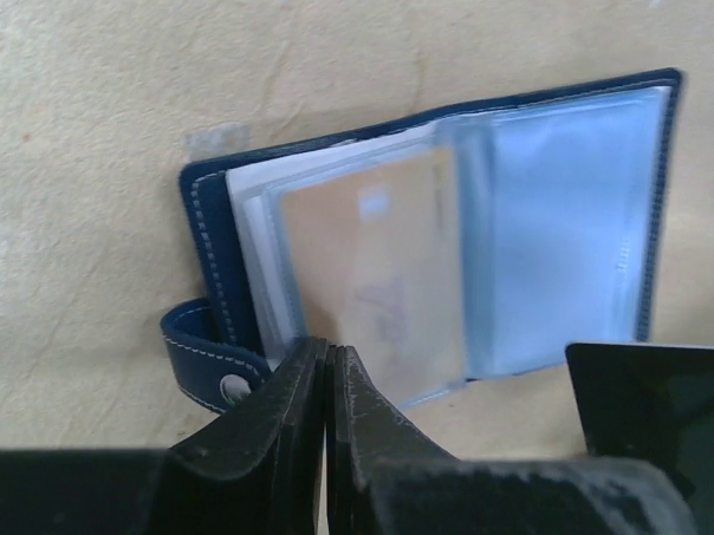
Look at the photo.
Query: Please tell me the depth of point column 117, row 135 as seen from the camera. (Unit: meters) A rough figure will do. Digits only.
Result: 0.12
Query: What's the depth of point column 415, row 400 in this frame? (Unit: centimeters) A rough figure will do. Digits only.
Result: 18
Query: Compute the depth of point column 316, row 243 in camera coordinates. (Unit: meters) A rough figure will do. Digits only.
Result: 0.14
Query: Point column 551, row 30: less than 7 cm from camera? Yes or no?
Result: no
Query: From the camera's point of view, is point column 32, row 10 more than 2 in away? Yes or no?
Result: yes
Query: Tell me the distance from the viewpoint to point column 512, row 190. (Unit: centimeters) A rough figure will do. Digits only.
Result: 16
